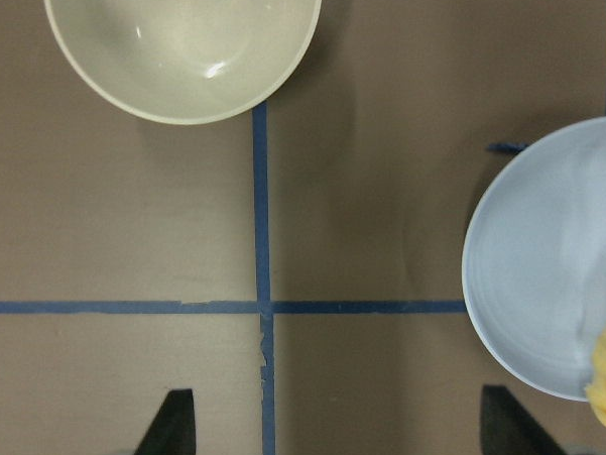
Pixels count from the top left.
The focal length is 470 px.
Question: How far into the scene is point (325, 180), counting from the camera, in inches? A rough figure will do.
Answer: Roughly 13in.

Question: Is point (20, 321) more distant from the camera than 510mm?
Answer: nope

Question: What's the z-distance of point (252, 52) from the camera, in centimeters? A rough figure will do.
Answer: Somewhere near 32cm.

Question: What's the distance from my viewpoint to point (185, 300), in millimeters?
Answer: Approximately 369mm.

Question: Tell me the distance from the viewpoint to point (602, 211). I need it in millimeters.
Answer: Roughly 338mm.

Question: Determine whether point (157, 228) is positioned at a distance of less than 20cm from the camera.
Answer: nope

